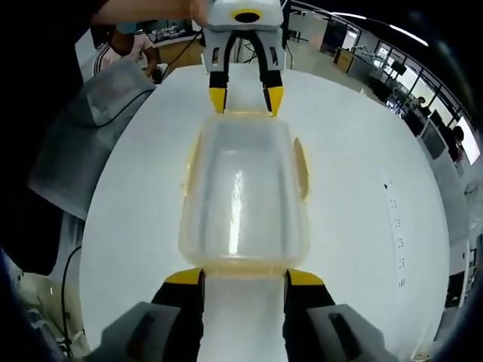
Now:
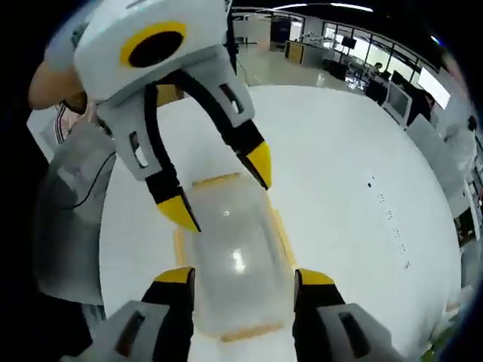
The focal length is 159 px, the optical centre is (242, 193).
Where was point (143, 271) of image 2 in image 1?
[141, 193]
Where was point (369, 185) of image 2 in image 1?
[385, 186]
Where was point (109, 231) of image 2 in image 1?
[121, 151]
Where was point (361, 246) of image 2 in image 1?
[366, 238]
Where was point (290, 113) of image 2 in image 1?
[326, 101]
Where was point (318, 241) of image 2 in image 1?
[328, 214]
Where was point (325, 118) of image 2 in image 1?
[358, 117]
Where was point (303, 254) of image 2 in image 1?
[310, 220]
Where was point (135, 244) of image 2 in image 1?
[143, 166]
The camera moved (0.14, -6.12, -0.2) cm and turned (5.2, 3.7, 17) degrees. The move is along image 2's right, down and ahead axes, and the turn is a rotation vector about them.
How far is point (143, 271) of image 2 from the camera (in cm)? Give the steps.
In image 1: (141, 193)
Lens distortion: too large to triangulate
Depth ≈ 19.5 cm
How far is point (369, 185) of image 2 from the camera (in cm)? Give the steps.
In image 1: (385, 186)
Lens distortion: too large to triangulate
Depth ≈ 26.7 cm
